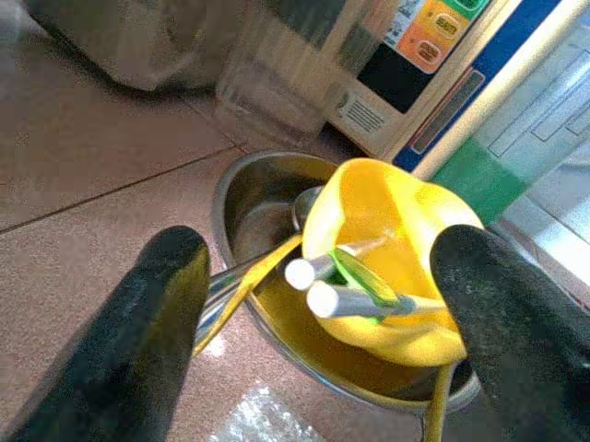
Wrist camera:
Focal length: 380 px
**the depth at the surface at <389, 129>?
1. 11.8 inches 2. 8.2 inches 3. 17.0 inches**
1. 11.8 inches

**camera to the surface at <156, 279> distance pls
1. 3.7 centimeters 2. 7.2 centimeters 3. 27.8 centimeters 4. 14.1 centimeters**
2. 7.2 centimeters

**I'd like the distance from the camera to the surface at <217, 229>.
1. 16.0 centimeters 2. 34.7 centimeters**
1. 16.0 centimeters

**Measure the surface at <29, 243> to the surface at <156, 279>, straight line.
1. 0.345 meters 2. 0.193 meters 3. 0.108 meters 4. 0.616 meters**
3. 0.108 meters

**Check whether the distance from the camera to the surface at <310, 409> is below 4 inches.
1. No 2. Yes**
1. No

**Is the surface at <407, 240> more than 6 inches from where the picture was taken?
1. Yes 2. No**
1. Yes

